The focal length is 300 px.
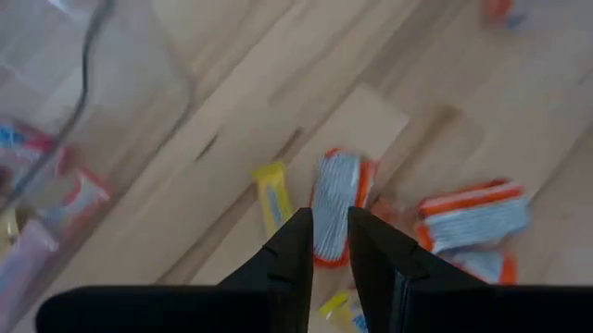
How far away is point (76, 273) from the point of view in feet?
0.620

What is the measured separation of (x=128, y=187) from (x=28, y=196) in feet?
0.212

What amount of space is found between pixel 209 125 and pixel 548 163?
0.224 metres

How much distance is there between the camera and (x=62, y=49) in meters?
0.205

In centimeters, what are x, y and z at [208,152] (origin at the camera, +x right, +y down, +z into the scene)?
(-5.9, -1.1, 19.7)

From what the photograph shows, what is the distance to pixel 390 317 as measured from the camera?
0.067m

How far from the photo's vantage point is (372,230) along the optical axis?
0.272 ft

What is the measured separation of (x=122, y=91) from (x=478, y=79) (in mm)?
241

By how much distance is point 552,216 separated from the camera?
0.192m

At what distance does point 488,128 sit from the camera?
0.198m

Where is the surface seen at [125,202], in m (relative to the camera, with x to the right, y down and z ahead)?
(-0.112, 0.021, 0.194)

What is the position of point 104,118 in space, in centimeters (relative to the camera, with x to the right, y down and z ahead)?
(-13.0, -3.4, 19.9)

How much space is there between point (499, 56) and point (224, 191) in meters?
0.207

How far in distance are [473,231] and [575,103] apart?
0.403 ft

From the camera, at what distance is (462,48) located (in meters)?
0.204

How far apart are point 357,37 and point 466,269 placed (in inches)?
6.38

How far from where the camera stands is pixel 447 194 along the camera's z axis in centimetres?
19.3

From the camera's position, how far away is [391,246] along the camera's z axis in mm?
73

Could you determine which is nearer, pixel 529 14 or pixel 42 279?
pixel 42 279
